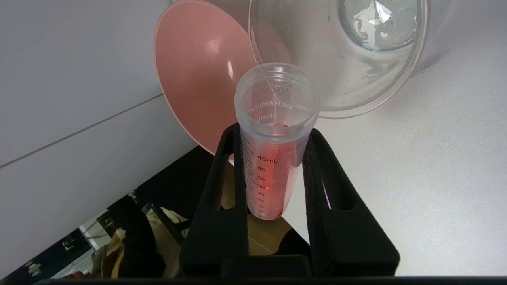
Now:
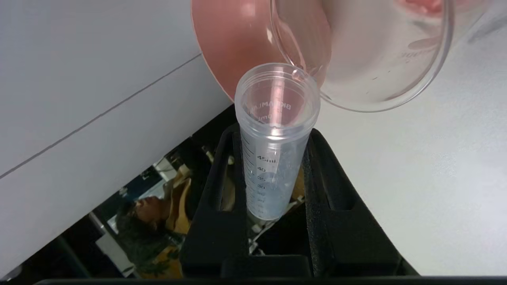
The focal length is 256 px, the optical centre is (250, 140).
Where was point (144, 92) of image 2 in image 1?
[88, 129]
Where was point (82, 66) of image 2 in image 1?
[14, 88]
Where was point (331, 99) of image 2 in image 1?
hidden
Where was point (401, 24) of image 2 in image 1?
[354, 60]
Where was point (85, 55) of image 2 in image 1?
[21, 75]
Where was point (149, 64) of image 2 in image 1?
[98, 98]
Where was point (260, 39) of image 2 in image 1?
[222, 76]
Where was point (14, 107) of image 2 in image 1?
out of view
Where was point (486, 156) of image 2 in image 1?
[436, 180]
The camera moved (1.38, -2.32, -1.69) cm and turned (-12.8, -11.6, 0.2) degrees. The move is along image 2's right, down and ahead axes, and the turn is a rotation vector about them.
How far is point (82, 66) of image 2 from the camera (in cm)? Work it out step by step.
In image 1: (14, 88)
Lens distortion: small
With the camera's turn undone = (14, 88) rotated by (12.8, 11.6, -0.2) degrees = (84, 38)
Disparity in y = 38 - 66 = -28 px
Pixels from centre = 38 - 140 = -102 px
Depth = (focal length × move down - pixels from centre × move ahead) / disparity = (256 × (-2.32) - (-102) × (-1.69)) / (-28) = (-593.92 - 172.38) / (-28) = -766.3 / (-28) = 27.4 cm
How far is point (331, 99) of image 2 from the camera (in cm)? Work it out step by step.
In image 1: hidden, so can't triangulate
Estimated depth ≈ 29.2 cm
